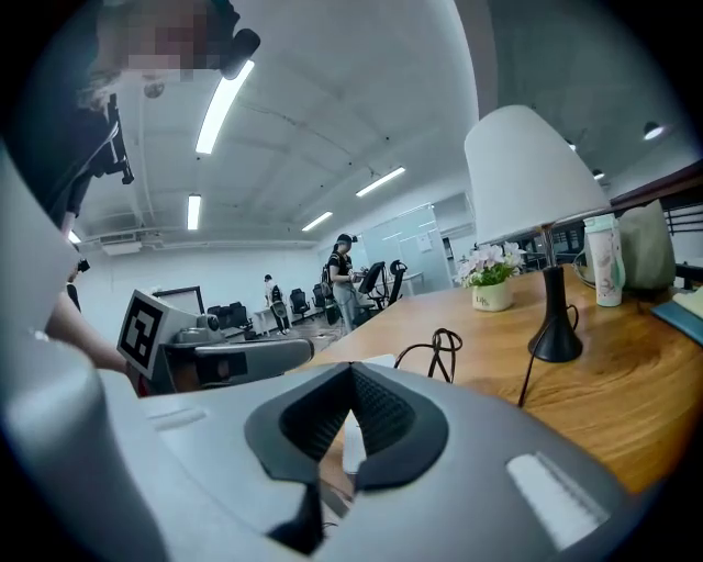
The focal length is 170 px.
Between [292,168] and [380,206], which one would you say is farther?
[380,206]

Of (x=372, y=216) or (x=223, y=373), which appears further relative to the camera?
(x=372, y=216)

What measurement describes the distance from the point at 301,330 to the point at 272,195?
3.508 m

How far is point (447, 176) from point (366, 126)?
2.164m

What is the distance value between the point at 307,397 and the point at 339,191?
16.083ft

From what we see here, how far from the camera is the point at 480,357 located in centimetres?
23.2

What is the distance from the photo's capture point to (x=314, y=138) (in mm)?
2434

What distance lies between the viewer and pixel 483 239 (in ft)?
0.603

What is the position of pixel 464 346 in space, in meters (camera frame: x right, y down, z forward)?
(0.228, 0.136, 0.288)

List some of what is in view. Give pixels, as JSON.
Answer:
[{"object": "looped cord", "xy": [439, 345]}, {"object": "lamp", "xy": [531, 181]}]

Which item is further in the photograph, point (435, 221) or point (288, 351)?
point (435, 221)

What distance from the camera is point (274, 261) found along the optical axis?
4.893m

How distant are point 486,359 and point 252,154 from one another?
12.404ft

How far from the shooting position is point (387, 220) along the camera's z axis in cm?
421.3

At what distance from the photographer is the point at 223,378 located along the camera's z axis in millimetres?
103

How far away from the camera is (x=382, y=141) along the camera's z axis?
9.149 feet

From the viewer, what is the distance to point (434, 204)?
375.3 centimetres

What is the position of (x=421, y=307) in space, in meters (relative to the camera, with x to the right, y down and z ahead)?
(0.299, 0.122, 0.685)
